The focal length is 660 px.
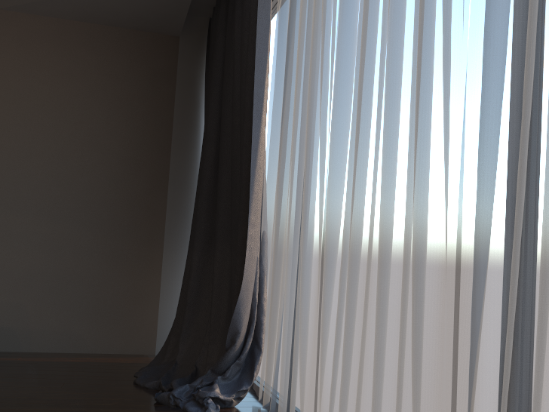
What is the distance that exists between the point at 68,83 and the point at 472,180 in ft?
13.4

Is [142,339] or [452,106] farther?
[142,339]

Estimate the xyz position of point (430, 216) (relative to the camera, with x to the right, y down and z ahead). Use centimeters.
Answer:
(44, 3, 185)

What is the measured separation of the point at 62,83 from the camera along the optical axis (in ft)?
16.7

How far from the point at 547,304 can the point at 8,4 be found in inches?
184

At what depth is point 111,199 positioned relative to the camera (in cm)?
512

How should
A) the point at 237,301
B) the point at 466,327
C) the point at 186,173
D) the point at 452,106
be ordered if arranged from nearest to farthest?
the point at 466,327, the point at 452,106, the point at 237,301, the point at 186,173

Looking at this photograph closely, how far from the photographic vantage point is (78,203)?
16.6 feet

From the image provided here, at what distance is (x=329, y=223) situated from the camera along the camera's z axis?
2586 mm

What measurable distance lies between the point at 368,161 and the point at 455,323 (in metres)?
0.83

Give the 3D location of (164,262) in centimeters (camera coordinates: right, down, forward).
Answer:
(-85, 44, 519)

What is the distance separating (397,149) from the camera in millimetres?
2104

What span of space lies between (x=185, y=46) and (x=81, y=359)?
8.24 ft

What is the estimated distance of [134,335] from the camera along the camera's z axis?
201 inches

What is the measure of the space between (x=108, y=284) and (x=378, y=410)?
3.43m

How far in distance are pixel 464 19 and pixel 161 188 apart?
375cm

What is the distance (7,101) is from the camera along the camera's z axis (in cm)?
500

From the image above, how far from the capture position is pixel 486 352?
4.97 ft

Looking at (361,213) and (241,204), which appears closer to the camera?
(361,213)

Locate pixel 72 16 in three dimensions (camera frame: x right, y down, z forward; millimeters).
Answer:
(-1503, -1417, 5051)

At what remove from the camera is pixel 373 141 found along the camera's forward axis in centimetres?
236

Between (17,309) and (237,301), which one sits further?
(17,309)

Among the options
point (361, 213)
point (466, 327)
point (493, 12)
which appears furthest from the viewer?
point (361, 213)
